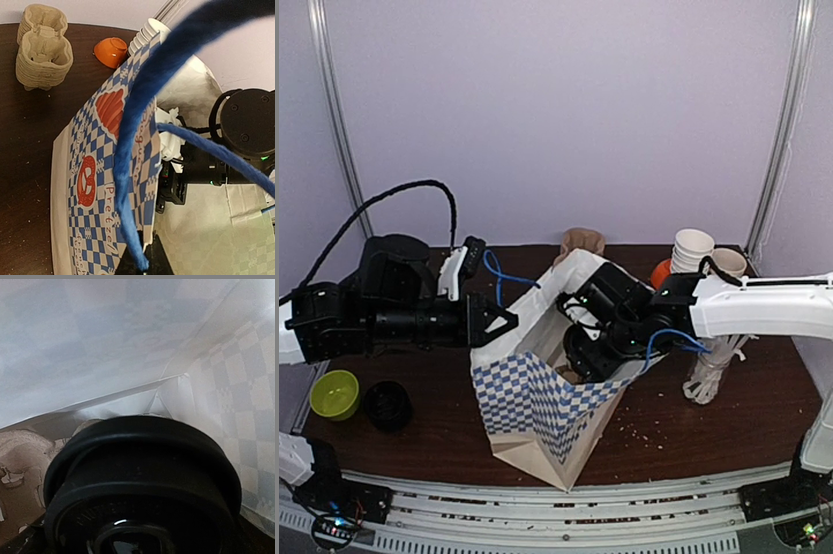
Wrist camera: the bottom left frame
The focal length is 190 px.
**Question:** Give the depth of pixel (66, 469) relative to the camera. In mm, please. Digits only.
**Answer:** 72

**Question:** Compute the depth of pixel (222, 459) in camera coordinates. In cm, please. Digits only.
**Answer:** 6.8

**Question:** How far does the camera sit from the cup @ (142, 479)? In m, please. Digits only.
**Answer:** 0.054

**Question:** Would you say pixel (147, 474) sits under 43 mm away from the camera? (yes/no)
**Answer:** No

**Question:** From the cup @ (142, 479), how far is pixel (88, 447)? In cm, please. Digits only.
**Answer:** 2.4

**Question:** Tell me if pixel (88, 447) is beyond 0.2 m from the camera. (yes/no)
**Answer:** No

